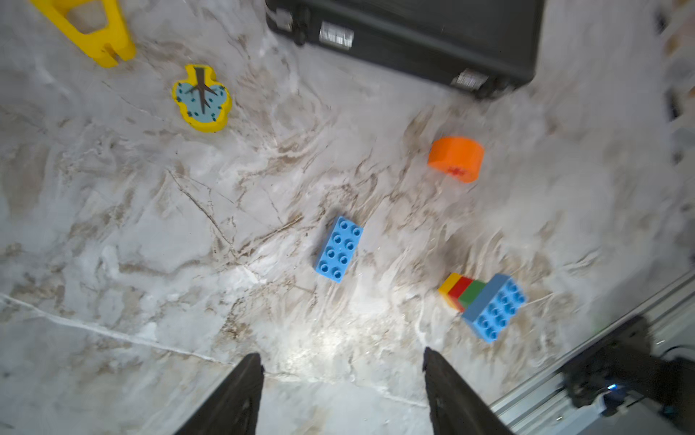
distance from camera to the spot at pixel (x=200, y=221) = 250 millimetres
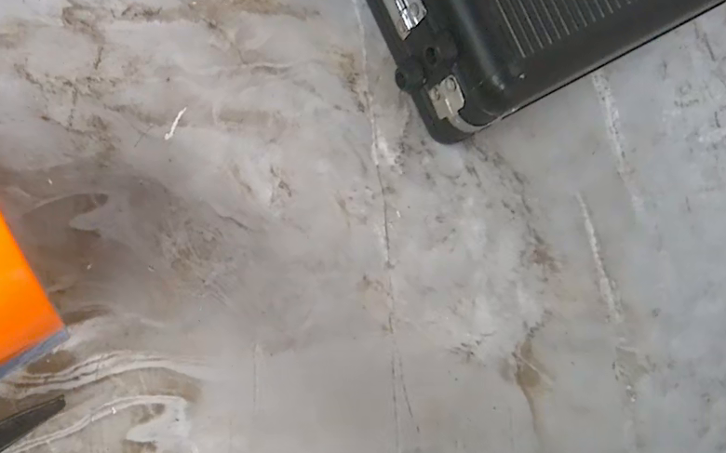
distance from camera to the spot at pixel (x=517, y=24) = 306 millimetres
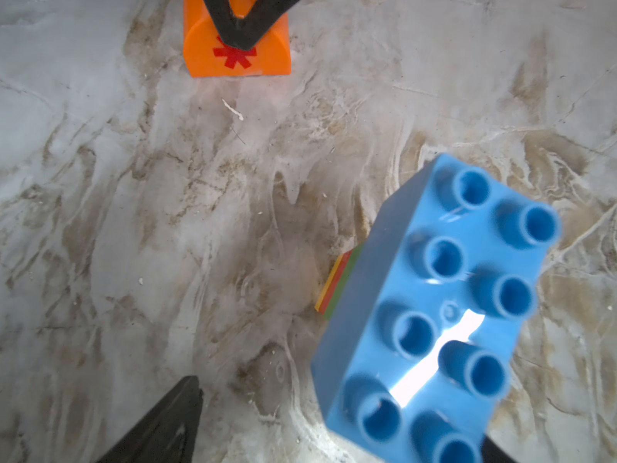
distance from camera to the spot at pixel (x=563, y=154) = 176 millimetres
